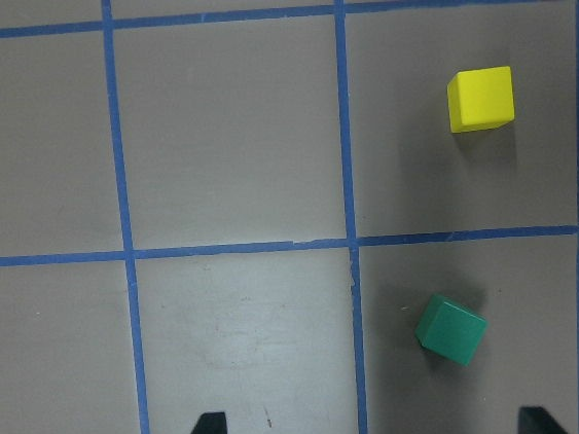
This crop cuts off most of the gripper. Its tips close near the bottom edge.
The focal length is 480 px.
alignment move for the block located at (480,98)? 12.3 centimetres to the right; 16.4 centimetres up
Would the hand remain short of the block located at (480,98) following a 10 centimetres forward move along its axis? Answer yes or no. yes
